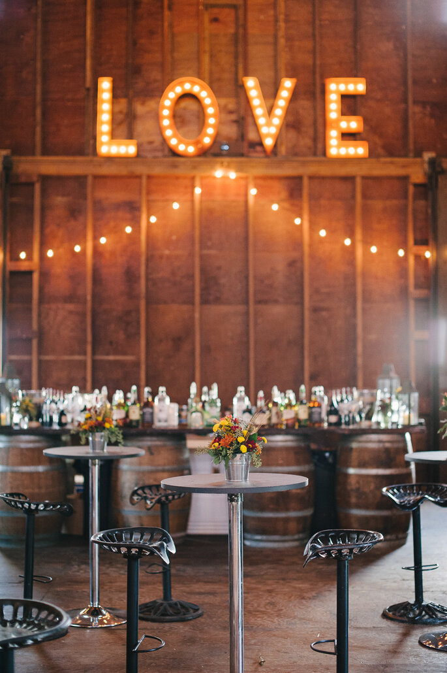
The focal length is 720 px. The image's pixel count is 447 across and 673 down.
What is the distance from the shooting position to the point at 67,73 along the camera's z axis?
29.6 feet

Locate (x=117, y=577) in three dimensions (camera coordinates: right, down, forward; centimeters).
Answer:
(-74, 168, 505)

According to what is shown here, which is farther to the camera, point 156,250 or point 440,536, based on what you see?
point 156,250

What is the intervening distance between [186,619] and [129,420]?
97.8 inches

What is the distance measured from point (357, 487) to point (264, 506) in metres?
0.77

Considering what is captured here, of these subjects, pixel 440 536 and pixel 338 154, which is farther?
pixel 338 154

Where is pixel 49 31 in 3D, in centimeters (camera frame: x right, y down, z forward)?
(-219, -382, 907)

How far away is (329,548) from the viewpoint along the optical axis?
2.97 metres

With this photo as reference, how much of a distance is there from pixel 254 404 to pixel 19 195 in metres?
3.85

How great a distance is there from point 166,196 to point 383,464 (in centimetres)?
457

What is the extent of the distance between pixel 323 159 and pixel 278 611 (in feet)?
19.6

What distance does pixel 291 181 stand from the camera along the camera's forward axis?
8.91 m

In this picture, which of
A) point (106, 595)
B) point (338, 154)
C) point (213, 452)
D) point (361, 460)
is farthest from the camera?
point (338, 154)

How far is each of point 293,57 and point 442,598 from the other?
22.6ft

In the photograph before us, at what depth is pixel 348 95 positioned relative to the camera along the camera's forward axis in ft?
29.7

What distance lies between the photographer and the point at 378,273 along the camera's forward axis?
8.90 metres

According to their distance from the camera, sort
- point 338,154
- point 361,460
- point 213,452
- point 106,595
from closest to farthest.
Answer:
point 213,452 → point 106,595 → point 361,460 → point 338,154

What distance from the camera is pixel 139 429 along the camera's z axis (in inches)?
237

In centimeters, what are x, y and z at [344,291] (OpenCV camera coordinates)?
(149, -56, 888)

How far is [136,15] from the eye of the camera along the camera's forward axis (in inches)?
355

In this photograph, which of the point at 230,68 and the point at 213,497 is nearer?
the point at 213,497

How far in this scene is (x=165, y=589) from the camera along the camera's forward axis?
432cm

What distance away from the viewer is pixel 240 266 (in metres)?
8.88
